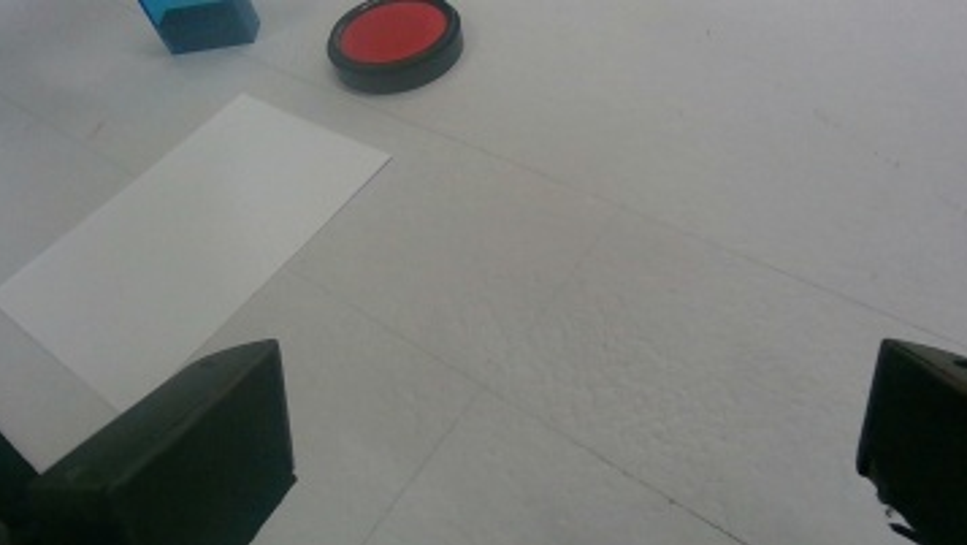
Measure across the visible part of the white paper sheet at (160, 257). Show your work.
True size: about 14.5 cm
Edges: (59, 356), (302, 120)
Size in pixels = sqrt((302 - 59)^2 + (356 - 120)^2) = 339 px
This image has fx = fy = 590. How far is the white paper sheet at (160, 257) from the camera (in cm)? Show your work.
Distance = focal length * true size / size in pixels = 590 * 14.5 / 339 = 25.2 cm
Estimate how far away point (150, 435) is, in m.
0.063
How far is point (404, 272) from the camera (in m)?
0.227
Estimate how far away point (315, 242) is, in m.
0.241
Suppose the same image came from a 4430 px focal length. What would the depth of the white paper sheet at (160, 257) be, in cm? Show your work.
Distance = focal length * true size / size in pixels = 4430 * 14.5 / 339 = 189.5 cm
